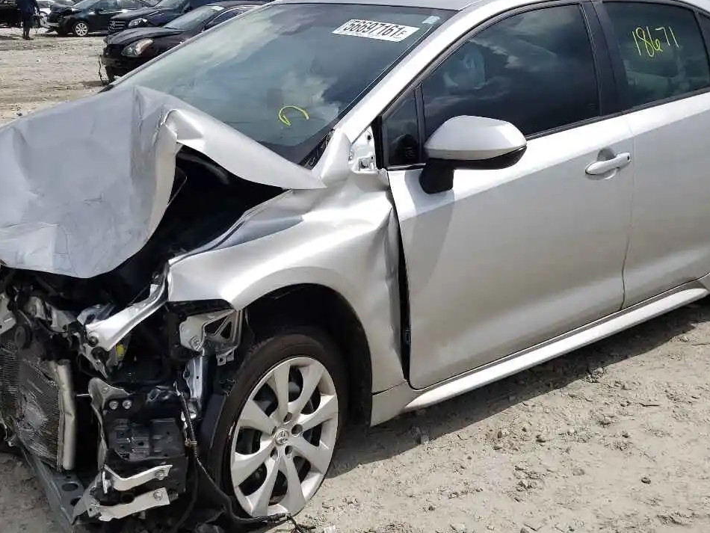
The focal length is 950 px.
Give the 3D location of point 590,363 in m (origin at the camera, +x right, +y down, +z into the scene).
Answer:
(1.14, 0.47, 4.75)

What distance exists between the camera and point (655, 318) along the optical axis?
532cm

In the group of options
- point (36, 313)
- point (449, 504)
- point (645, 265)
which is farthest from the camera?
point (645, 265)

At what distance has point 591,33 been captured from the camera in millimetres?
4194

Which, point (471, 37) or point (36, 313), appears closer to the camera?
point (36, 313)

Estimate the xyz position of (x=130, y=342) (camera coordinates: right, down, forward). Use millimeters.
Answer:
(-707, 240, 2961)

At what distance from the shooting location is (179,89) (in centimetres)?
403

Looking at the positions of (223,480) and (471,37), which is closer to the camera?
(223,480)

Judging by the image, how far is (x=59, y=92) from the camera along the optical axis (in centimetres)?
1542

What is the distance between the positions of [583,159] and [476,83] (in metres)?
0.58

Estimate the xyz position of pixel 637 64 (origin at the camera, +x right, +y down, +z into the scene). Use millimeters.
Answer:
(1273, -913, 4347)

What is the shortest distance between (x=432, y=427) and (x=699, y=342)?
1.71 m

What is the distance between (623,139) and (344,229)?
1520 millimetres

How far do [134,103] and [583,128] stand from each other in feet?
6.17

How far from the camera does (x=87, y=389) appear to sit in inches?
115

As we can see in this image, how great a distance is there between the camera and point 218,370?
3045 millimetres

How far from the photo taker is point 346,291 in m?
3.27

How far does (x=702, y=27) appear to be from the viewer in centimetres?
478

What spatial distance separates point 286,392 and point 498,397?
4.82 feet

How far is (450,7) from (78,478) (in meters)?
2.32

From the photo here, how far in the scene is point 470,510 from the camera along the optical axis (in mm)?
3500

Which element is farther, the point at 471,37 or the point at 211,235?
the point at 471,37

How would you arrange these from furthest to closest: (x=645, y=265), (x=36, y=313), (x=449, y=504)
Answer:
(x=645, y=265)
(x=449, y=504)
(x=36, y=313)
